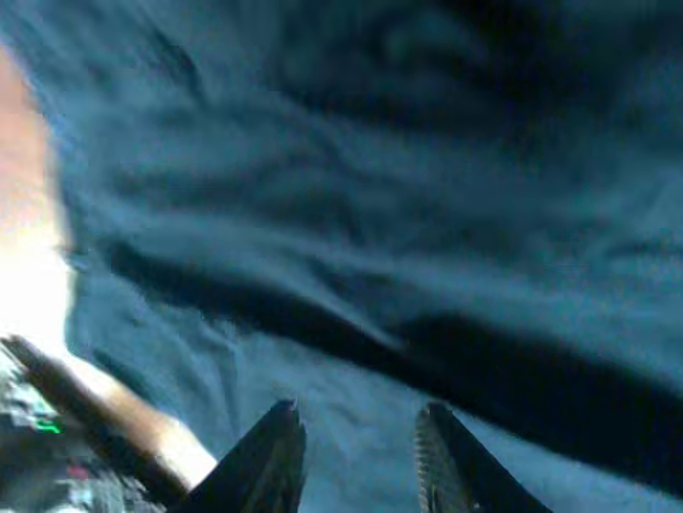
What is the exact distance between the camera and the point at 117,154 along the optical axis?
11.73 inches

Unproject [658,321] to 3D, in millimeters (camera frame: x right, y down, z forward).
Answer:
(94, 19, 133)

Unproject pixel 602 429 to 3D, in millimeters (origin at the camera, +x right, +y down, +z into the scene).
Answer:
(87, 58, 150)

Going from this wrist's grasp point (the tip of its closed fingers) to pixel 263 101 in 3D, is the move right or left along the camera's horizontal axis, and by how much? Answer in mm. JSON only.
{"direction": "left", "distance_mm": 38}

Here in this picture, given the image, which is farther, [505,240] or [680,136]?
[505,240]

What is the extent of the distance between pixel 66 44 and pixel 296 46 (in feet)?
0.65

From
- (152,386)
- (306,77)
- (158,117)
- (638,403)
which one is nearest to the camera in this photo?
(638,403)

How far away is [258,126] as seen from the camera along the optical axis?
0.21 m

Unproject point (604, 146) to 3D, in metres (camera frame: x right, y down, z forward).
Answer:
(0.076, -0.032, 0.130)

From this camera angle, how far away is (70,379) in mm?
469

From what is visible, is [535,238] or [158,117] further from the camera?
[158,117]

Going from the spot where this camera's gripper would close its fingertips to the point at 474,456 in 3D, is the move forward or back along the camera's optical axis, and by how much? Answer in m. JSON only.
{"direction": "back", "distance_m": 0.027}

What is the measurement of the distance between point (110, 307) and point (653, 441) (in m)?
0.33

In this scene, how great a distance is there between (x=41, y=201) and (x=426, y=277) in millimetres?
362

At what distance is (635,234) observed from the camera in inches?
5.16

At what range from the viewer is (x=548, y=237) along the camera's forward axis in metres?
0.15

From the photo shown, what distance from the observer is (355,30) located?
0.558ft

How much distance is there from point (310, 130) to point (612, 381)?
14.6 cm

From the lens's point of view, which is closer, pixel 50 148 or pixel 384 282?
pixel 384 282

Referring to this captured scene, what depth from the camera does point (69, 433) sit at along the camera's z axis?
1.421 feet

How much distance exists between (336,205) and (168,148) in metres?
0.12

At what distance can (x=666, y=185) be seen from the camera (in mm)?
123

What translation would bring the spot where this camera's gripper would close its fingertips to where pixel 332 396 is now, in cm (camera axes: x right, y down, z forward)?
(-0.7, 3.3, 13.0)

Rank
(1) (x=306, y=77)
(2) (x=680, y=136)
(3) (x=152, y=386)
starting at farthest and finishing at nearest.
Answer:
(3) (x=152, y=386)
(1) (x=306, y=77)
(2) (x=680, y=136)

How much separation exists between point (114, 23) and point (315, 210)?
0.549 feet

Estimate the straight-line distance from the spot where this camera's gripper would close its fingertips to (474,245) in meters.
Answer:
0.09

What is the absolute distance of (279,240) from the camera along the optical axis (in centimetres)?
22.2
